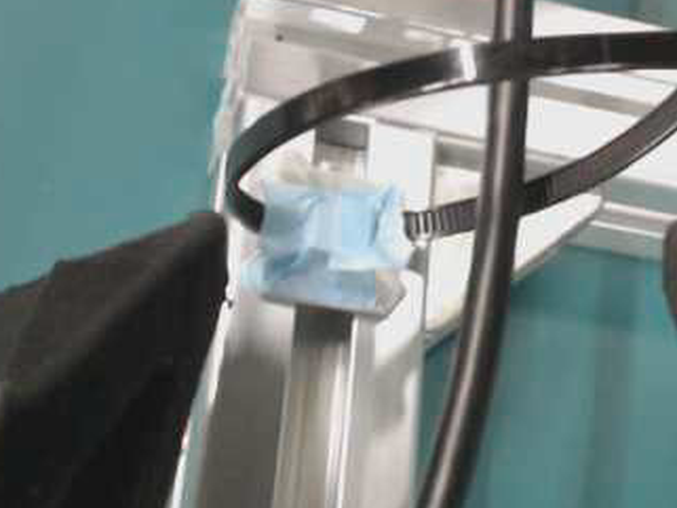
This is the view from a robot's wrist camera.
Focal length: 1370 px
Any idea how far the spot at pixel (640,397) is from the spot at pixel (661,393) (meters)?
0.004
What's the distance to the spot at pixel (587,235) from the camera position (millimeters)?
225
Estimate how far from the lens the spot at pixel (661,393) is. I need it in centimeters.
22.6
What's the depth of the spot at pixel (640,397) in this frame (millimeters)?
225
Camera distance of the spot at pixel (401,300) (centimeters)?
18.4
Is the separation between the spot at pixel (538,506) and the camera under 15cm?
No
